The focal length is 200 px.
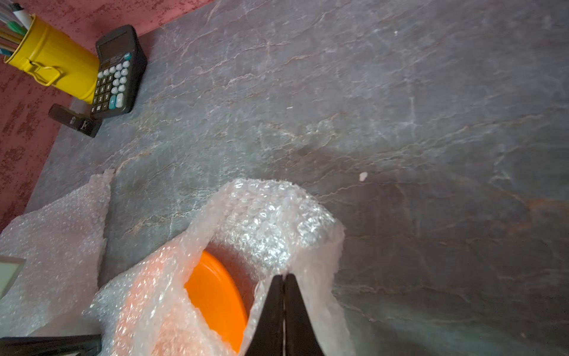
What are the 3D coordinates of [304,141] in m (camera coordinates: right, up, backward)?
(0.023, 0.029, -0.188)

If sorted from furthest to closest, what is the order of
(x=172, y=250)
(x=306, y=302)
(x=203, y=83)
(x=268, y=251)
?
1. (x=203, y=83)
2. (x=172, y=250)
3. (x=268, y=251)
4. (x=306, y=302)

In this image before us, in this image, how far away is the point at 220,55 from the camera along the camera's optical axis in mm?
282

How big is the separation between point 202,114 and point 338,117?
0.582 ft

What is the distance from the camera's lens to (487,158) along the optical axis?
129mm

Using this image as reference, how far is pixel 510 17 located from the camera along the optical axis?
14.6 cm

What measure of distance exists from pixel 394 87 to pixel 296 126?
8.9 cm

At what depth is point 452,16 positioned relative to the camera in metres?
0.16

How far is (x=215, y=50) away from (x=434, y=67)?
0.27 m

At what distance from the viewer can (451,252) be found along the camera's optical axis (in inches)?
4.88

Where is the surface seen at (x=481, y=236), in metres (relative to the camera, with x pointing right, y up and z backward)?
(0.122, -0.035, -0.120)

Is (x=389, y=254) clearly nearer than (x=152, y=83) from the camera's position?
Yes

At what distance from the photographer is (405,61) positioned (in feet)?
0.56

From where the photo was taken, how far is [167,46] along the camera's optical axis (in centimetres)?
35.5

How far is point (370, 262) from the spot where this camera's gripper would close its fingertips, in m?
0.08

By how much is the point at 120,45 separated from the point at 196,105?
0.780 ft

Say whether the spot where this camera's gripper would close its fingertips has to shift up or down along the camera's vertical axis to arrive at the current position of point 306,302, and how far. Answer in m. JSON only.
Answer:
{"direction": "down", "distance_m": 0.019}

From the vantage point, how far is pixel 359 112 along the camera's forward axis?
174mm

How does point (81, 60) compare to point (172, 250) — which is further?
point (81, 60)

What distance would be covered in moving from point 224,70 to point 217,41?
0.06m

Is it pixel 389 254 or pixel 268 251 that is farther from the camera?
pixel 268 251

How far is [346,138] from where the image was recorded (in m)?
0.17

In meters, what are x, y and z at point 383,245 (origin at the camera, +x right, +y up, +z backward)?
(0.072, -0.047, -0.140)

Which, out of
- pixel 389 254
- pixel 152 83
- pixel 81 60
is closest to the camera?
pixel 389 254

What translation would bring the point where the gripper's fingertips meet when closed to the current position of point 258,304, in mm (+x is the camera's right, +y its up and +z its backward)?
(-16, -34, -44)

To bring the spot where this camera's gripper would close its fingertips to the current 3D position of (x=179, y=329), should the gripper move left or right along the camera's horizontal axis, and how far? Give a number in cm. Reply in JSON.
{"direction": "left", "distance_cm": 8.7}

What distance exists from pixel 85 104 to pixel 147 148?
0.971 feet
